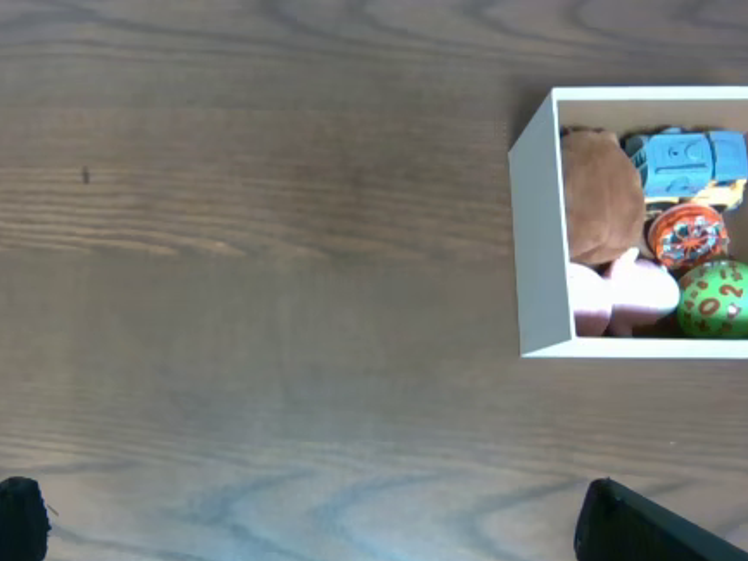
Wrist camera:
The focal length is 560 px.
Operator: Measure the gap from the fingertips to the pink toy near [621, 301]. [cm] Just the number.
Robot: 41.9
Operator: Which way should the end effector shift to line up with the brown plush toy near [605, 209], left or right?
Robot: right
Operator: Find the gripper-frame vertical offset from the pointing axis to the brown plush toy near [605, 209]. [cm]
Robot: down by 4.1
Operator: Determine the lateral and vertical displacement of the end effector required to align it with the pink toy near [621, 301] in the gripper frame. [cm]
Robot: right by 24.7; down by 11.0
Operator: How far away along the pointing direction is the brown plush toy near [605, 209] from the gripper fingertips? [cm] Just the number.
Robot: 33.2
